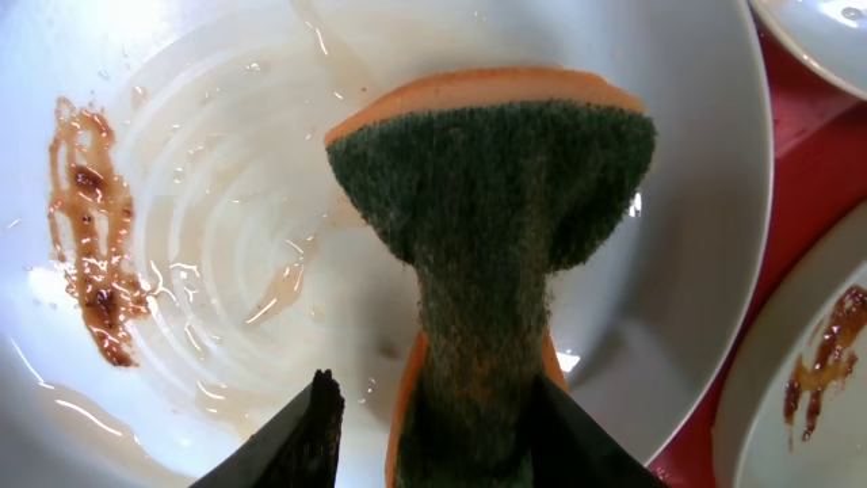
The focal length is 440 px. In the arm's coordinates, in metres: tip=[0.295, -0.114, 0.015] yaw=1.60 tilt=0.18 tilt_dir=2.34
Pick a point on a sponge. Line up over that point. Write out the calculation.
Sponge: at (489, 161)
Spot straight below the gripper: (430, 401)
Offset right in the image ≈ 0.007 m
Offset up in the image ≈ 0.053 m
Image right, in the arm's axes = (cos(yaw), sin(yaw)) = (cos(1.60), sin(1.60)) = (-0.029, 1.000)
Image up, in the arm's axes = (-sin(yaw), cos(yaw)) = (-1.000, -0.029)
Move = offset right × image right + offset up × image up = 0.007 × (-0.029, 1.000) + 0.053 × (-1.000, -0.029) = (-0.053, 0.005) m
New position = tip + move = (0.295, -0.114) + (-0.053, 0.005) = (0.242, -0.109) m
Length of the move = √((-0.053)² + 0.005²) = 0.053 m
Lined up already (within 0.02 m)? 0.053 ≥ 0.02, so no
